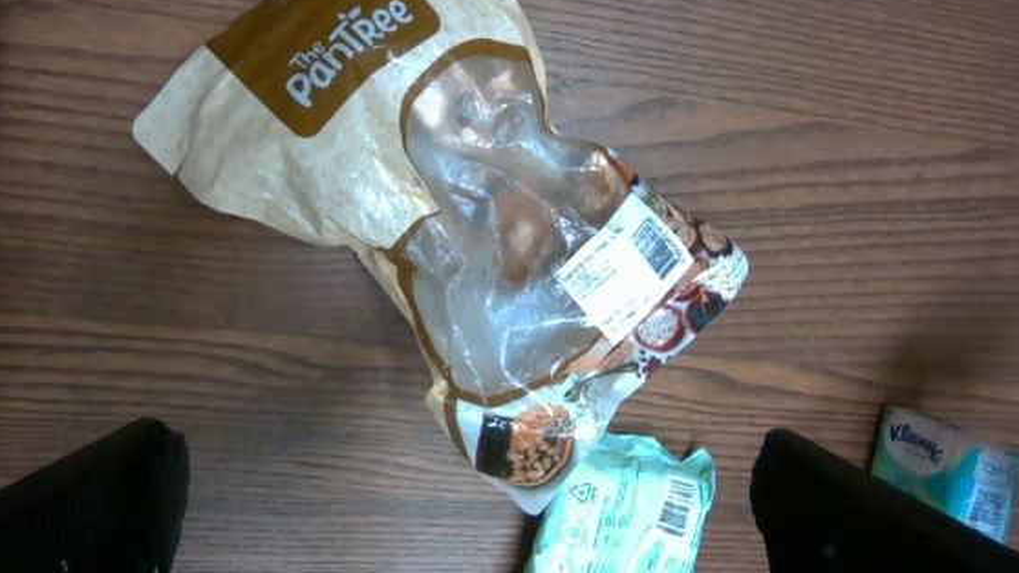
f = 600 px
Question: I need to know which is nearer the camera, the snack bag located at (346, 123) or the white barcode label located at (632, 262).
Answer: The snack bag.

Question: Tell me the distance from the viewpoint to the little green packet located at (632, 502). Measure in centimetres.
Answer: 25.8 centimeters.

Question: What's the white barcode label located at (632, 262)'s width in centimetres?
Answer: 4.6 centimeters.

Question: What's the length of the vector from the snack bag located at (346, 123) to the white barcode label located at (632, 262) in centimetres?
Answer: 12.0 centimeters.

